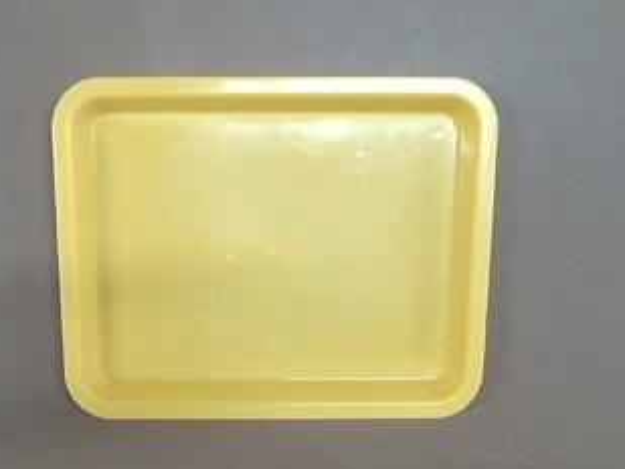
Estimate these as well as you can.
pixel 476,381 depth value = 63.0 centimetres
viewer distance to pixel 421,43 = 62.1 centimetres
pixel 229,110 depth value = 61.8 centimetres
